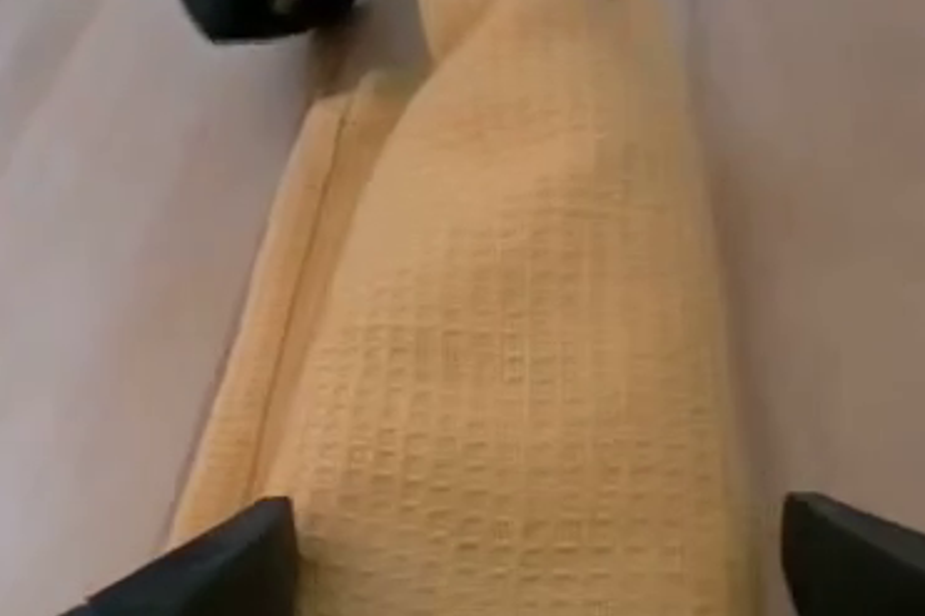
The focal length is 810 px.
**After going 5 cm forward, am I still short of the cloth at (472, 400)?**
no

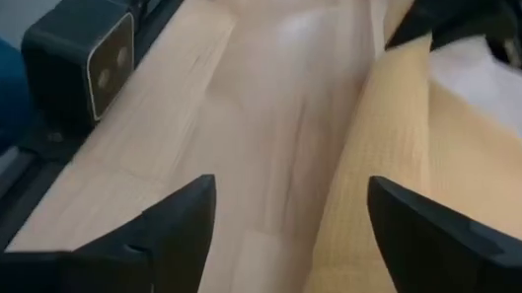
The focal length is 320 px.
**After going 3 cm forward, am I still short of the cloth at (423, 141)?**
yes

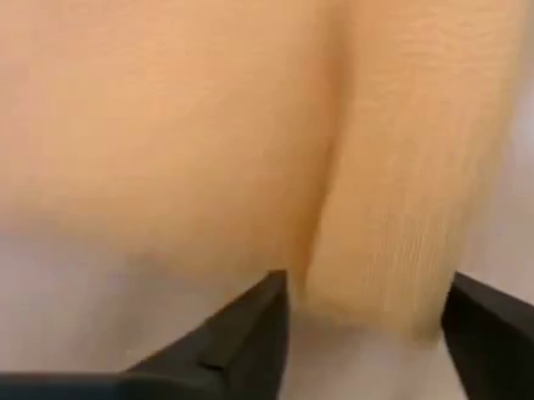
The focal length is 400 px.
**After going 7.7 cm forward, am I still short of the cloth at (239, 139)?**
no

